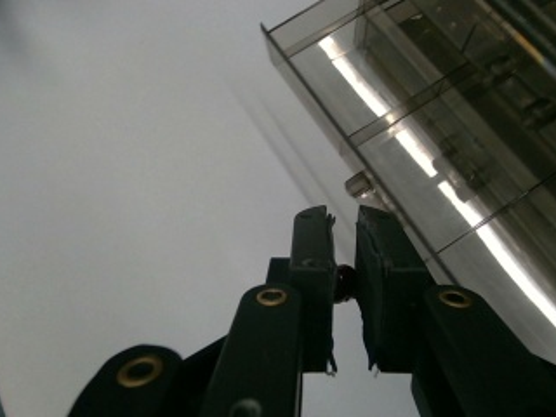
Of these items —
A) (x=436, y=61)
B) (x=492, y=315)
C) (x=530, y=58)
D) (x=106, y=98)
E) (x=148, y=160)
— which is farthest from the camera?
(x=106, y=98)

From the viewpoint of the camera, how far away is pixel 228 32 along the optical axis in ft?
0.933

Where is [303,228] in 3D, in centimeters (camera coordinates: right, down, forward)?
(0.6, 0.5, 9.2)

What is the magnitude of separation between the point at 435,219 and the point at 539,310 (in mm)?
73

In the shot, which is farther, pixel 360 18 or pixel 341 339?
pixel 360 18

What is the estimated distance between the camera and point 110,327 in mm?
227

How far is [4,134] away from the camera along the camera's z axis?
28.0cm

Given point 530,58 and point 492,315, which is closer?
point 492,315

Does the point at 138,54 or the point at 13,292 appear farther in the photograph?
the point at 138,54

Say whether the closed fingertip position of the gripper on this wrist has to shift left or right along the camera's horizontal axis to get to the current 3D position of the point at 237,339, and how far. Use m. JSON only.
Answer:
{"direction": "left", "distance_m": 0.023}

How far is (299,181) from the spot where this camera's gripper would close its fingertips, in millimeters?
131

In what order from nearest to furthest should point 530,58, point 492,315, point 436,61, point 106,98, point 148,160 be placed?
point 492,315 < point 530,58 < point 436,61 < point 148,160 < point 106,98

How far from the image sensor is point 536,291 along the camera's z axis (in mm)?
199

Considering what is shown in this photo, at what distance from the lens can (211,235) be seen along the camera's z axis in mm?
236

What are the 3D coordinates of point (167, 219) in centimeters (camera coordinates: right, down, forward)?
(-6.9, 0.7, 24.3)

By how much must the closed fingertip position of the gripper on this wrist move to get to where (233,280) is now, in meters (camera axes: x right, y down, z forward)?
(-0.042, 0.036, 0.114)

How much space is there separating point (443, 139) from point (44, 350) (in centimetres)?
26.6

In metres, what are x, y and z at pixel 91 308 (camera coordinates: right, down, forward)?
(-0.111, 0.059, 0.232)

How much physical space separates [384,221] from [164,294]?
171 mm

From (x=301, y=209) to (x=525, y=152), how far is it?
0.124m

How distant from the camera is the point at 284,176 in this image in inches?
9.54

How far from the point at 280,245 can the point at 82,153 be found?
15.3 cm

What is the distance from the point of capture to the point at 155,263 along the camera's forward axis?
235 mm

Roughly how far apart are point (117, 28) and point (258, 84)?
0.125 meters

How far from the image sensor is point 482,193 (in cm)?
21.6

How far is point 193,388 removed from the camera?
62 millimetres

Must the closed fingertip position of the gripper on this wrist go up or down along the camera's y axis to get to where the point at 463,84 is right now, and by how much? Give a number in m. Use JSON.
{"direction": "up", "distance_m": 0.069}
